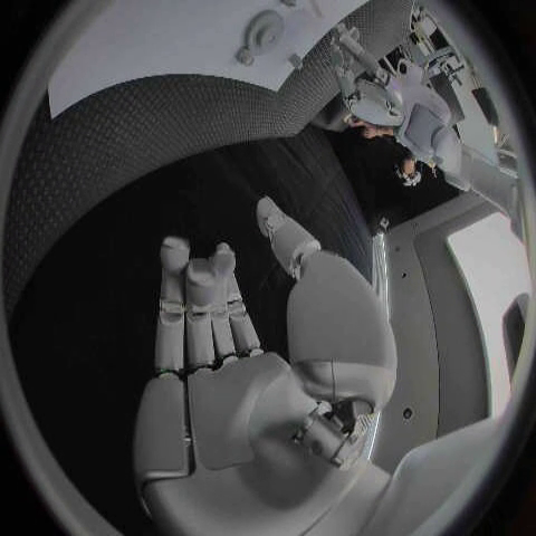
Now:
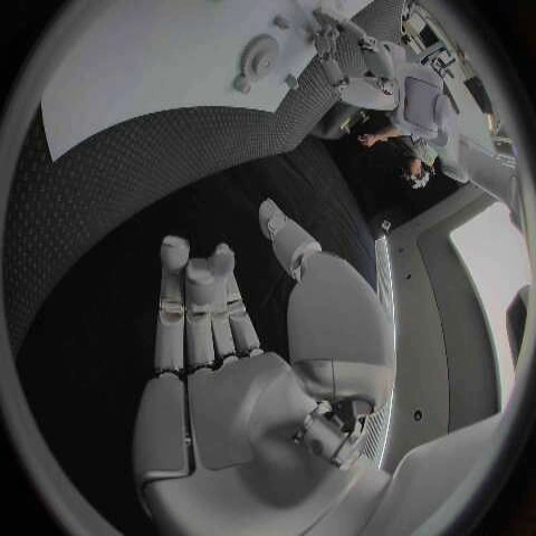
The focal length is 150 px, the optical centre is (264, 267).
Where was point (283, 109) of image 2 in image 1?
[285, 90]
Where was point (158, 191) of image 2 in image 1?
[154, 161]
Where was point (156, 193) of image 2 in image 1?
[153, 163]
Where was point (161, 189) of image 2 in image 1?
[157, 159]
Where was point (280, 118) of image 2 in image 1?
[283, 100]
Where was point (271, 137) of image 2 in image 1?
[273, 119]
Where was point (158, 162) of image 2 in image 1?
[155, 129]
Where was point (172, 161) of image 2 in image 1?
[170, 130]
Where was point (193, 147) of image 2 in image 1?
[192, 118]
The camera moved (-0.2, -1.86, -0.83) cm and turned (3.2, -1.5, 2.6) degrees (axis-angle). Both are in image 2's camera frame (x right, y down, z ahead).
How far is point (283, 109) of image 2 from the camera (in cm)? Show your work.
Match in image 1: (285, 90)
Lens distortion: too large to triangulate
Depth by eye: about 30.6 cm
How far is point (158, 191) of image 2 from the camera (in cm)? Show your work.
Match in image 1: (154, 161)
Lens distortion: too large to triangulate
Depth by eye: about 21.3 cm
